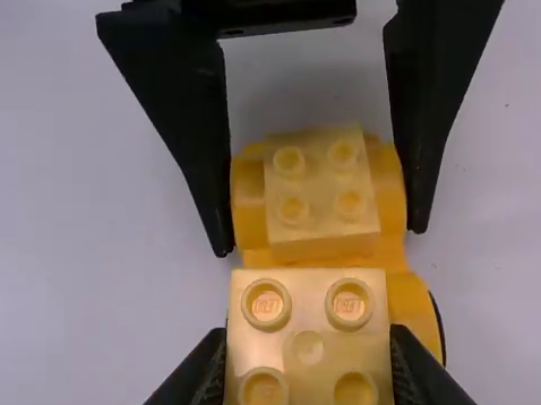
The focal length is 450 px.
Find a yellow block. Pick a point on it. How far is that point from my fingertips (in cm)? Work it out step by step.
Where the fingertips would meet: pixel (311, 352), depth ≈ 9.5 cm
Yellow block: pixel (308, 381), depth ≈ 8.2 cm
Ahead = object depth - fingertip depth = 8.2 - 9.5 = -1.3 cm
Right of the fingertips ≈ -0.1 cm
Down from the fingertips ≈ 0.1 cm
Distance = sqrt(ahead^2 + right^2 + down^2) = sqrt((-1.3)^2 + (-0.1)^2 + 0.1^2) = 1.3 cm
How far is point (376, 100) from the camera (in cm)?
19.3
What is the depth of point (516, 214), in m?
0.169
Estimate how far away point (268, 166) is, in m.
0.132
